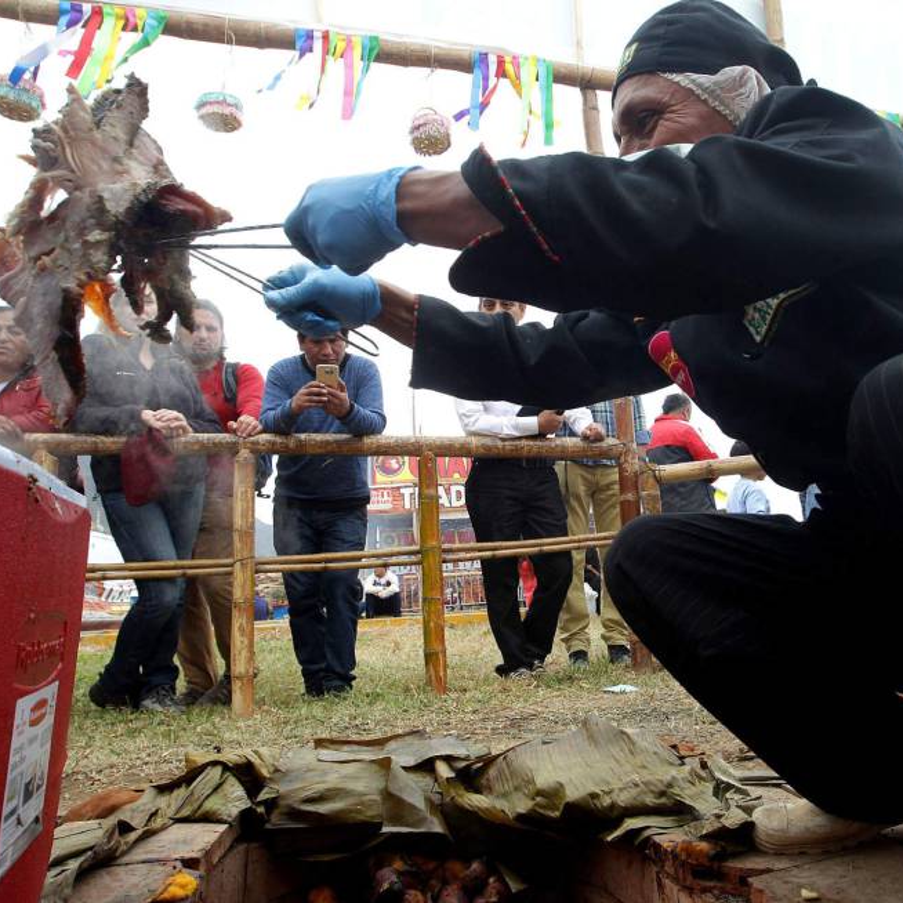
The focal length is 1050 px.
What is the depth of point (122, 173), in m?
2.393
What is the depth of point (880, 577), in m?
2.221
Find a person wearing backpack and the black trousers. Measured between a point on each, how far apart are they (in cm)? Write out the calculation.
Person wearing backpack: pixel (217, 517), depth ~ 457.4 cm
Black trousers: pixel (519, 518), depth ~ 498.8 cm
Gap across the image ~ 128.1 cm
Depth gap = 498.8 - 457.4 = 41.4 cm
Distance = sqrt(gap across the image**2 + depth gap**2) = sqrt(128.1**2 + 41.4**2) = 134.6 cm
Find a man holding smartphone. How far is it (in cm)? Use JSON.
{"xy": [322, 497], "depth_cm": 451.3}
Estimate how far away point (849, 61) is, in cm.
692.1
